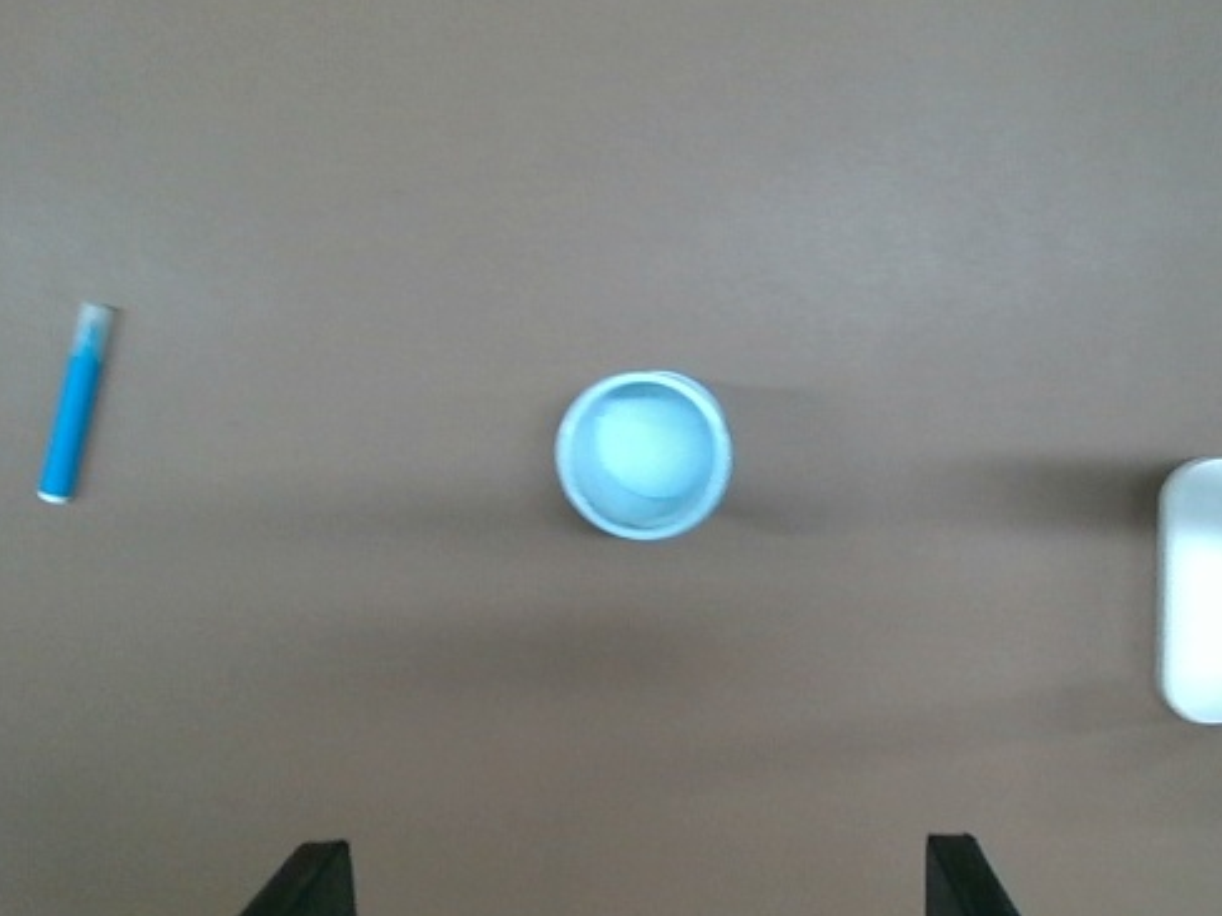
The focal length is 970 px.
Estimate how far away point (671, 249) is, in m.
0.595
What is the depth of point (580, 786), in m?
0.650
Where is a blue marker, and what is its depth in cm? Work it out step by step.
Location: (61, 470)
Endpoints: (54, 503), (98, 304)
Size in pixels = √((98 − 54)² + (503 − 304)²) = 204 px
True size ≈ 13.3 cm
Depth = focal length × true size ÷ size in pixels = 970 × 13.3 ÷ 204 = 63.2 cm
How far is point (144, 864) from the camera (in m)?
0.675
